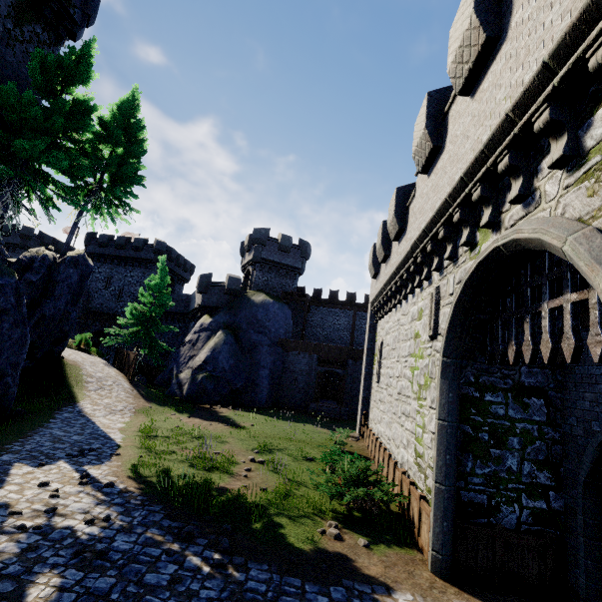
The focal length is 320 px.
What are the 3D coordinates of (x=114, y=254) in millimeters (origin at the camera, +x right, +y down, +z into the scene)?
(-25406, -6375, 43258)

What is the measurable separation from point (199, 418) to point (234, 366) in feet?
23.6

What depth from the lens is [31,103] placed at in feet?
45.3

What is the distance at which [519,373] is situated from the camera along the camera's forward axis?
761 cm

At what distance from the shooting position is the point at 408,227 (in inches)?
476

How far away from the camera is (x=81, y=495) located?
8002 millimetres

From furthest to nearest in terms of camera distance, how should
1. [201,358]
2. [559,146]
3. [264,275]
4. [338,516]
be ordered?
1. [264,275]
2. [201,358]
3. [338,516]
4. [559,146]

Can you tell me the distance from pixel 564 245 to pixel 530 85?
2563 mm

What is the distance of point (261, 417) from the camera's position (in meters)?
21.0

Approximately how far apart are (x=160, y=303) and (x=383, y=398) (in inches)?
862

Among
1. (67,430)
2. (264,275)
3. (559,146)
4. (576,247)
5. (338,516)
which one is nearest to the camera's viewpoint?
(576,247)

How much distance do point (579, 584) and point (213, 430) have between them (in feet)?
47.2

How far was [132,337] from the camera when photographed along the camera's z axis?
28.1 m

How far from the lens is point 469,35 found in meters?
6.37

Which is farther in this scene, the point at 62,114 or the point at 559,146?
the point at 62,114

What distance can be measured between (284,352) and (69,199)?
18.9 m

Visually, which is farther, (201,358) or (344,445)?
(201,358)

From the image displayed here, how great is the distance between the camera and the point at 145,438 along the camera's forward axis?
12.7m

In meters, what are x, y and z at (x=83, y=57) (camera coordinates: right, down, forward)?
(-11.32, -12.66, 16.45)

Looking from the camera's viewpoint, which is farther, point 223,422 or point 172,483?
point 223,422

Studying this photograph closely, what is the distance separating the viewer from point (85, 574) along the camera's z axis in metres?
5.41

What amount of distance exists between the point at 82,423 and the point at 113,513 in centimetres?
890

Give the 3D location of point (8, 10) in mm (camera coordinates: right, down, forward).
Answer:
(-17191, -17063, 18545)
